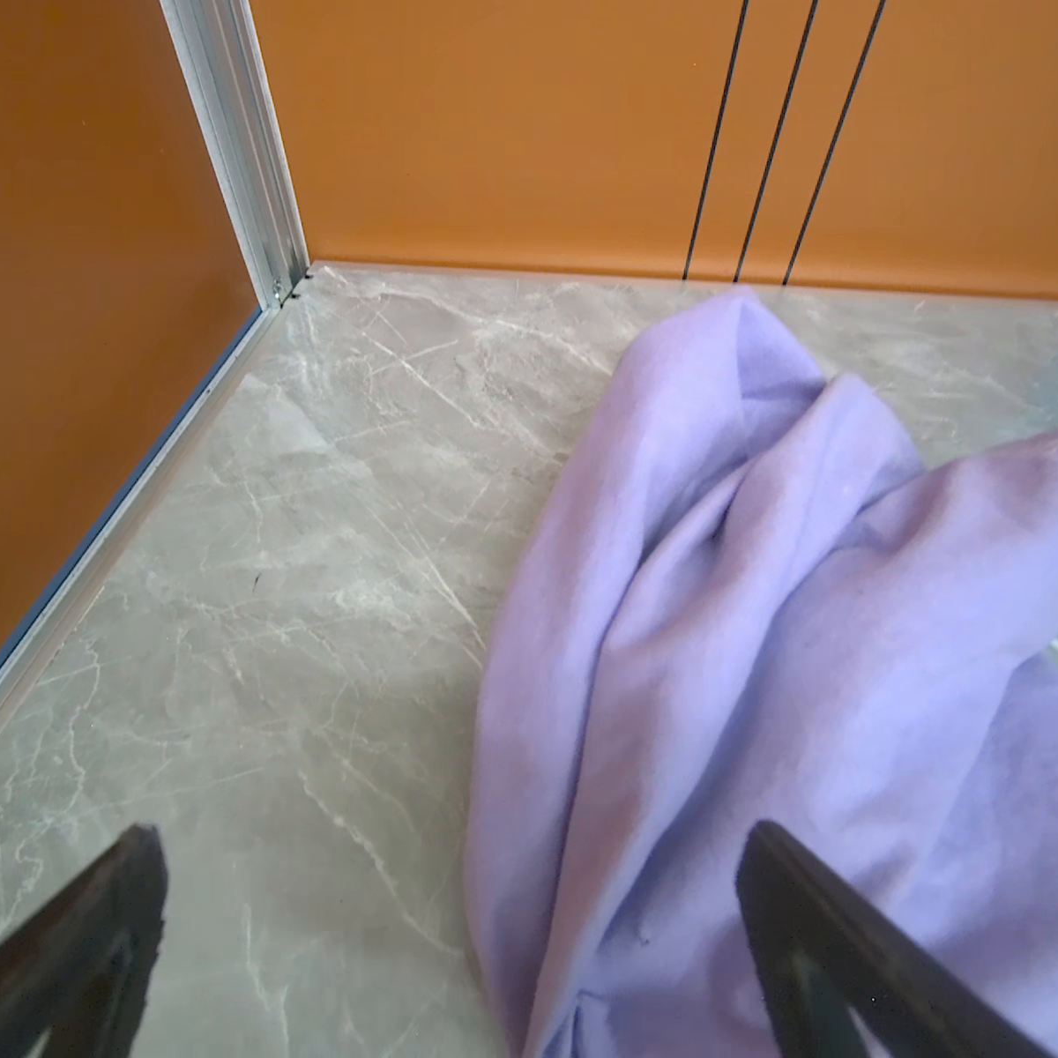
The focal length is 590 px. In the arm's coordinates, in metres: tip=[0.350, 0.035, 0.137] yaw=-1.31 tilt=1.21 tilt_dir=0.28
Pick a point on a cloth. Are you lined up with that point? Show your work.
Cloth: at (821, 642)
Where the gripper would land if lowered vertically: (476, 983)
Offset right in the picture: about 0.103 m
Offset up in the picture: about 0.064 m
Picture right, in the arm's axes = (cos(yaw), sin(yaw)) = (cos(-1.31), sin(-1.31)) = (0.258, -0.966)
Picture up, in the arm's axes = (-sin(yaw), cos(yaw)) = (0.966, 0.258)
Move = offset right * picture right + offset up * picture up = 0.103 * (0.258, -0.966) + 0.064 * (0.966, 0.258) = (0.088, -0.083) m
Target = tip + move = (0.350, 0.035) + (0.088, -0.083) = (0.438, -0.048) m
Length of the move = sqrt(0.088^2 + (-0.083)^2) = 0.121 m
Lined up (within 0.02 m)? 0.121 >= 0.02, so no
